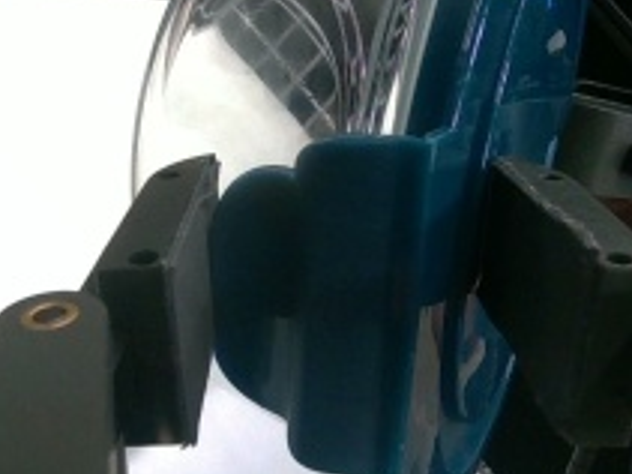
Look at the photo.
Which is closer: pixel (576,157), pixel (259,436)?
pixel (576,157)
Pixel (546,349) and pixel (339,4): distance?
around 2.9 inches
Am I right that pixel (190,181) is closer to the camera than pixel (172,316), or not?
no
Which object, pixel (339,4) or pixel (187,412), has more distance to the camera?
pixel (339,4)
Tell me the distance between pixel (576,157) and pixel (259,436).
around 14.9 inches
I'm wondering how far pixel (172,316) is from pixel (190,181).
around 1.2 inches
